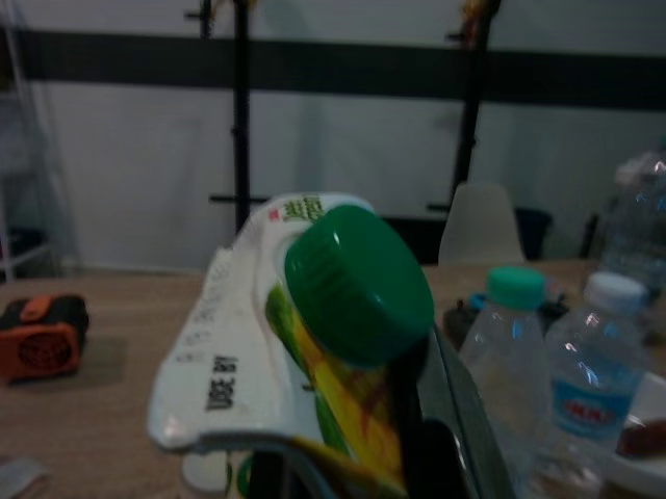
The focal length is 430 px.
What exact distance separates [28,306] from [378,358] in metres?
0.54

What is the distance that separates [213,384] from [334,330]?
0.02m

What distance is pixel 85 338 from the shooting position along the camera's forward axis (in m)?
0.52

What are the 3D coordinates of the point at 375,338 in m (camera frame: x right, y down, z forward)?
(0.006, 0.014, 0.066)

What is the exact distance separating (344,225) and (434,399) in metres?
0.03

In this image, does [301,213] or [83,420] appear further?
[83,420]

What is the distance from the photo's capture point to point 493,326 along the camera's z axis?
234 millimetres

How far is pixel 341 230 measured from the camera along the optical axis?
66 mm

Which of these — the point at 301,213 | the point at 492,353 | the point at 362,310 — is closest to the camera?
the point at 362,310

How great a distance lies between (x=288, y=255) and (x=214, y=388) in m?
0.02

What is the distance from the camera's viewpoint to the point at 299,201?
9.4 centimetres

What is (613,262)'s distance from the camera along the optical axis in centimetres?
57.4

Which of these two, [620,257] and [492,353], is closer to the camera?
[492,353]

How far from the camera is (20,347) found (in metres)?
0.43

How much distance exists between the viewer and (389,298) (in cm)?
6.6

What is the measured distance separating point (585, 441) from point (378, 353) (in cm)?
29.6

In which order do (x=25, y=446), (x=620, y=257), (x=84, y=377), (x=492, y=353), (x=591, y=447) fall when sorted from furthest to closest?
(x=620, y=257) → (x=84, y=377) → (x=25, y=446) → (x=591, y=447) → (x=492, y=353)

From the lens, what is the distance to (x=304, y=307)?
0.07 meters

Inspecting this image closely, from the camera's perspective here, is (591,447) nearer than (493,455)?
No

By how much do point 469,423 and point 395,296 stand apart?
24 millimetres

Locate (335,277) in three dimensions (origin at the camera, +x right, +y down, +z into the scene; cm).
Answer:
(0.0, 0.4, 6.4)

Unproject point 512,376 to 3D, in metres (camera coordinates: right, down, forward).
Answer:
(0.094, 0.069, 0.226)

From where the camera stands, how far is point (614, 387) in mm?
270
